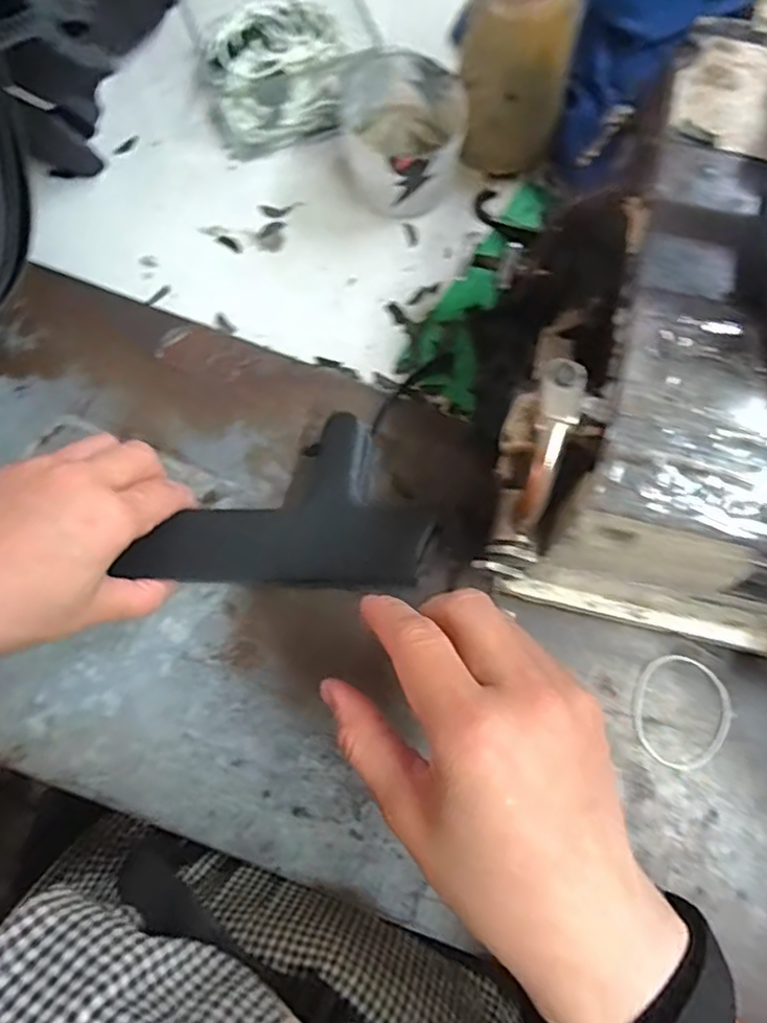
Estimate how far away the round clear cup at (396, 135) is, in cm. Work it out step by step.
Opposite edges: (403, 49), (403, 220)
True span ≈ 10.0 cm
Apparent span = 220 − 49 = 171 px
Focal length ≈ 670 px
Distance from the camera = focal length × true span ÷ apparent span = 670 × 10.0 ÷ 171 = 39.2 cm
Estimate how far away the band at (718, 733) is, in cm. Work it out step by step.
Opposite edges: (682, 654), (682, 772)
True span ≈ 6.0 cm
Apparent span = 772 − 654 = 118 px
Distance from the camera = focal length × true span ÷ apparent span = 670 × 6.0 ÷ 118 = 34.1 cm
